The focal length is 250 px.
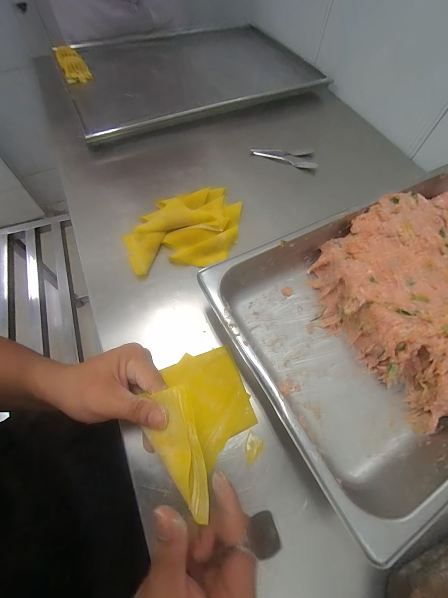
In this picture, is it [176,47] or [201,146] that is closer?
[201,146]

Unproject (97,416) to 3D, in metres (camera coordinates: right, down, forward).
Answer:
(-0.105, 0.100, 0.208)

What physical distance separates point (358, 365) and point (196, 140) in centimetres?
56.6

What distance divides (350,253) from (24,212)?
5.041 ft

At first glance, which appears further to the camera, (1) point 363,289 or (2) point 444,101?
(2) point 444,101

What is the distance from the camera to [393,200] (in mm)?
399

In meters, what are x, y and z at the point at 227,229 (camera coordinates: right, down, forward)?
(0.007, -0.112, 0.419)

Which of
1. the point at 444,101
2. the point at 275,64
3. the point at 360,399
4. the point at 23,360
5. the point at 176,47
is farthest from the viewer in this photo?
the point at 275,64

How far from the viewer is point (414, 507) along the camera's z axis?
0.710ft

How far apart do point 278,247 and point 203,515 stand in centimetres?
29.9

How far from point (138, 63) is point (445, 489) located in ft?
3.18

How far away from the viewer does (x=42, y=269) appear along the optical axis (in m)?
1.02

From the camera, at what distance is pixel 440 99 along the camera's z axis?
0.50 meters

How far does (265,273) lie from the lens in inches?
14.55

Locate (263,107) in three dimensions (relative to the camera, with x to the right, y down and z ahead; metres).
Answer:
(0.095, -0.450, 0.614)

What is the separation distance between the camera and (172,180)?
497 millimetres

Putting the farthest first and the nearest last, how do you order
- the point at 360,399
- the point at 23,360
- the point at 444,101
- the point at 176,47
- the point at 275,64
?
the point at 275,64, the point at 176,47, the point at 444,101, the point at 360,399, the point at 23,360

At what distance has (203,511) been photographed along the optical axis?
17.6 centimetres

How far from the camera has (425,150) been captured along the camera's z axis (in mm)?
551

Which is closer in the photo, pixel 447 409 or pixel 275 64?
pixel 447 409

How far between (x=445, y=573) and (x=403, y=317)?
0.23m

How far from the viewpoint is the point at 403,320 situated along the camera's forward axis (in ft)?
0.99
